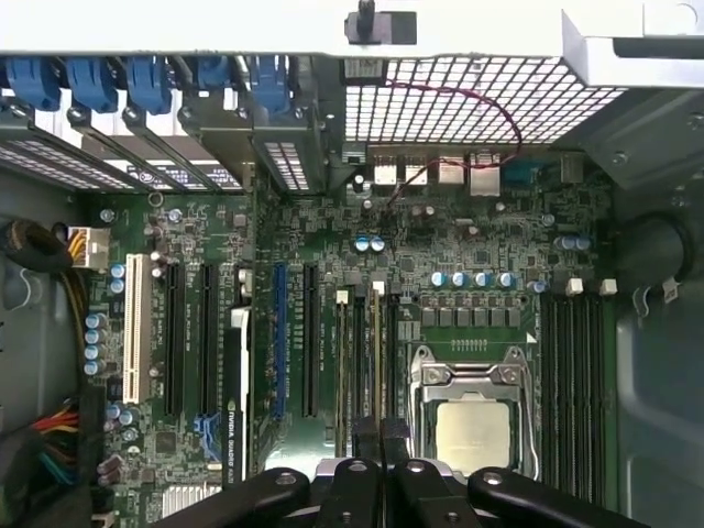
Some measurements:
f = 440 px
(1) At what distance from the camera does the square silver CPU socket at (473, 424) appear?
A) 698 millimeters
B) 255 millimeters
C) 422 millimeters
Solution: B
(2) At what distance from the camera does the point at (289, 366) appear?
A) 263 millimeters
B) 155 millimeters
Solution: A
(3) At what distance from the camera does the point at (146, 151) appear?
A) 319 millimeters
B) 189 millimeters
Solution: B
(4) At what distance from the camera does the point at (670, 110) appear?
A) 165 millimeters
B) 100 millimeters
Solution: A
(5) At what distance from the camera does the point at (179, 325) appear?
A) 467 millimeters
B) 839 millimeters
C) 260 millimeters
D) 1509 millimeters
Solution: C
